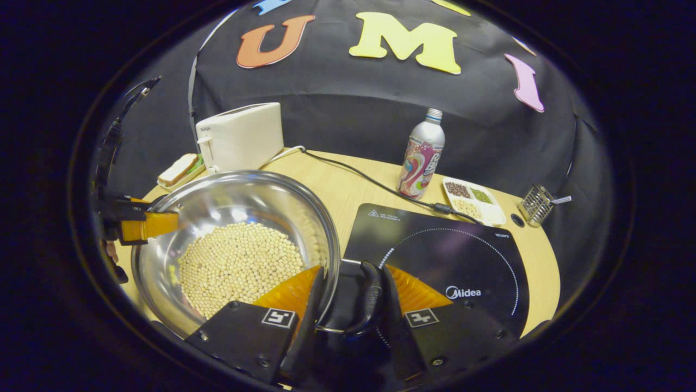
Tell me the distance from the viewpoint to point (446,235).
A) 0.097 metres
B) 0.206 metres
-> B
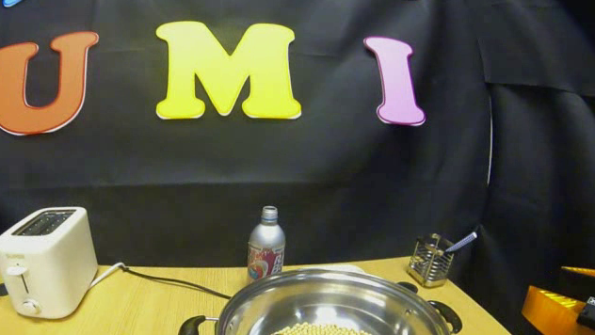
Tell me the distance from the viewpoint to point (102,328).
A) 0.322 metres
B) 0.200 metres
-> A
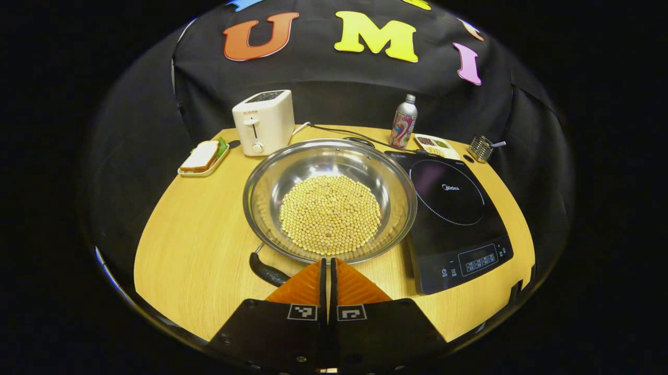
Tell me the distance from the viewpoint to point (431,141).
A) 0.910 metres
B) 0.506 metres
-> B
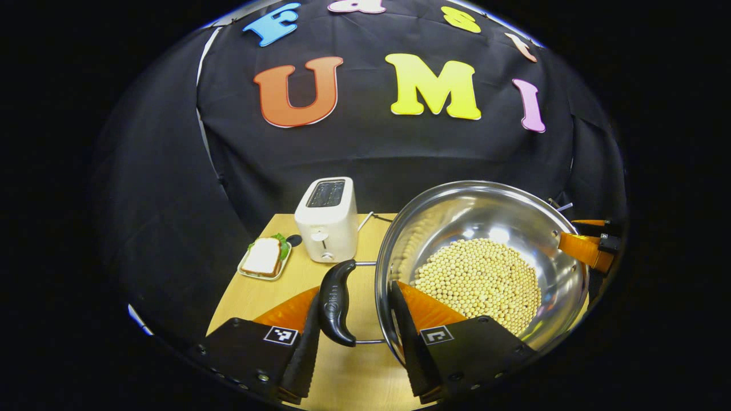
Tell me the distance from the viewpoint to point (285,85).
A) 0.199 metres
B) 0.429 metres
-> B
